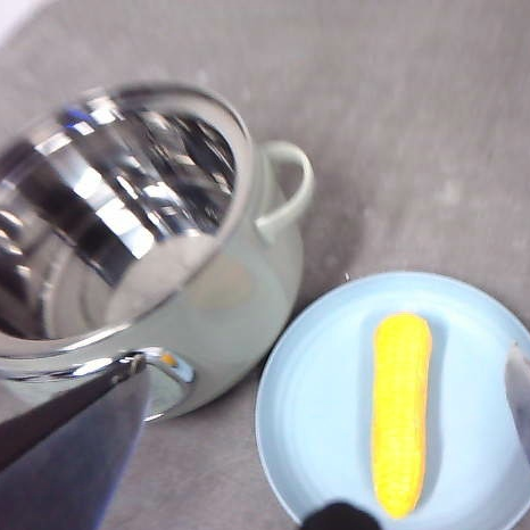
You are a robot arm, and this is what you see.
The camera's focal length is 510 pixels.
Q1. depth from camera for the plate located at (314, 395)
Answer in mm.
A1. 377

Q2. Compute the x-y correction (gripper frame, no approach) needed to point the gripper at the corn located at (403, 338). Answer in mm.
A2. right: 49, down: 97

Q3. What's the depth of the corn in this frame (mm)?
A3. 349

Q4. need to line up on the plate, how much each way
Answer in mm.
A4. left: 12, down: 149

